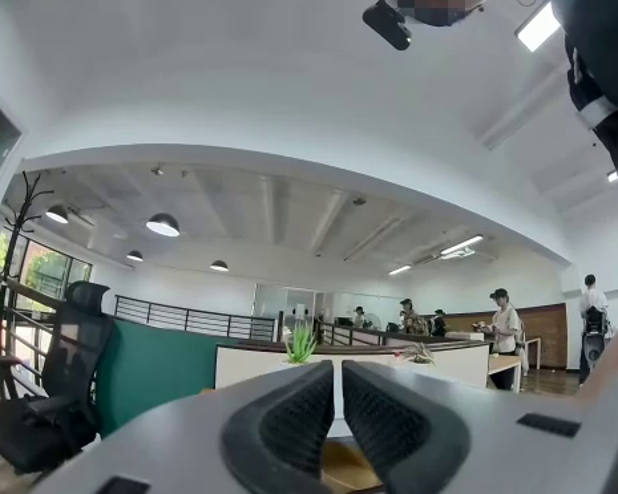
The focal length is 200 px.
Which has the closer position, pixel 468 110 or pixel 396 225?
pixel 468 110

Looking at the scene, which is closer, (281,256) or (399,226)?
(399,226)

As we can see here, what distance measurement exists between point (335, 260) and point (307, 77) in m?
4.883

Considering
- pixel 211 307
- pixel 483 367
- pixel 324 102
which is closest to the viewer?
pixel 483 367

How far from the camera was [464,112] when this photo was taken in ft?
5.827

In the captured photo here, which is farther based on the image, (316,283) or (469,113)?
(316,283)

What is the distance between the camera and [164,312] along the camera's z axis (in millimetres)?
4929

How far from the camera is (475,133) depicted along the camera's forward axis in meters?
1.925

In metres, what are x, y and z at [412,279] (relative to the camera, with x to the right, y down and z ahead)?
(3.258, 1.005, 5.756)

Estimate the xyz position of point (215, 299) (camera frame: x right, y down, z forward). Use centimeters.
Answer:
(-262.5, 142.9, 532.8)

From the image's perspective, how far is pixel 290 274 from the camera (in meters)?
5.696

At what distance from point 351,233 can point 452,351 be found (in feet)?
13.719

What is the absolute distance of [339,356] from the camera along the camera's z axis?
926mm

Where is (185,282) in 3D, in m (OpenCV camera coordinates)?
(-3.499, 0.937, 5.243)

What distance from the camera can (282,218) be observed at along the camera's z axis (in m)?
4.859

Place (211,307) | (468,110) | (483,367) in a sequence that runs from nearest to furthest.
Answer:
(483,367) → (468,110) → (211,307)

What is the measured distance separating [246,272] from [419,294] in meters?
5.089

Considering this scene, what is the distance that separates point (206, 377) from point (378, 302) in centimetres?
505.9

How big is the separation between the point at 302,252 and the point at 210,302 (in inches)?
117.03

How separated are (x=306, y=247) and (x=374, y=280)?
2.202 meters

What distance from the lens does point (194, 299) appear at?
17.122 feet

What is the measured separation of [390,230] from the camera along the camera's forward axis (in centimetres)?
430.3

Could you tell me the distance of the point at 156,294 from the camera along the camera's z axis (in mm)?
4950
